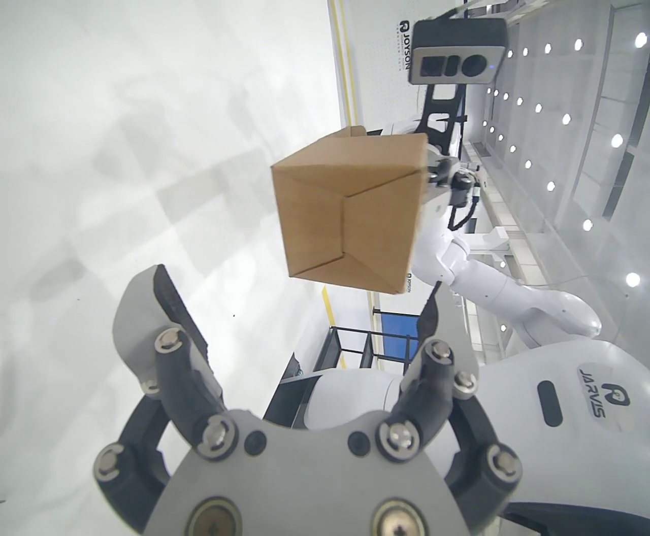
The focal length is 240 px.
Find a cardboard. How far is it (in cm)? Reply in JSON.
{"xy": [348, 196], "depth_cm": 12.9}
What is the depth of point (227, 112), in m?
0.260
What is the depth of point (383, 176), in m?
0.116
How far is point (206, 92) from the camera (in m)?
0.232
